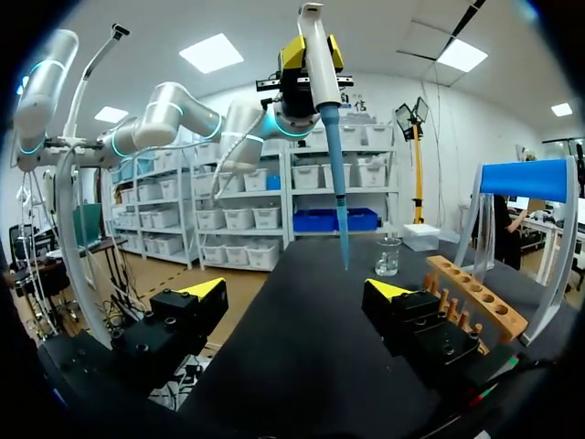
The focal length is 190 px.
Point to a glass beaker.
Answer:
[388,257]

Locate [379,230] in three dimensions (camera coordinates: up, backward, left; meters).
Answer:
(-0.167, -1.836, -0.850)

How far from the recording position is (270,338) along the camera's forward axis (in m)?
0.242

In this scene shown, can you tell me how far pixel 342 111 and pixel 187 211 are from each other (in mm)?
2504

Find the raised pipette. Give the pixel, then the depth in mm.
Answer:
(315,64), 133 mm

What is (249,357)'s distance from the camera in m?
0.200

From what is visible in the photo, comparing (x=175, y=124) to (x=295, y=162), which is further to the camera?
(x=295, y=162)

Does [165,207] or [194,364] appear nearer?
[194,364]

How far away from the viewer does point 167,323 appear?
58 mm

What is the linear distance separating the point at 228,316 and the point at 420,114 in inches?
99.05

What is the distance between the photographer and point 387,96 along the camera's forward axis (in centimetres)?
208.0

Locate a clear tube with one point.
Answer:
(483, 245)

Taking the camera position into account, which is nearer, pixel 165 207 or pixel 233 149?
pixel 233 149

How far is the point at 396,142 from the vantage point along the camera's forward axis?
68.00 inches

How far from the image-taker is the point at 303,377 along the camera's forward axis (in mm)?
166

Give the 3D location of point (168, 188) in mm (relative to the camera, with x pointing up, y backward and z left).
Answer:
(331, -2163, 1709)

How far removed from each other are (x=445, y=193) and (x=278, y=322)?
2.821 metres

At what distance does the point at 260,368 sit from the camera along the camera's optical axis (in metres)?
0.181

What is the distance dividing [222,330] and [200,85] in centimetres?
314.2

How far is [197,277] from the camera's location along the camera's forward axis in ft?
6.584

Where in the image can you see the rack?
[475, 296]
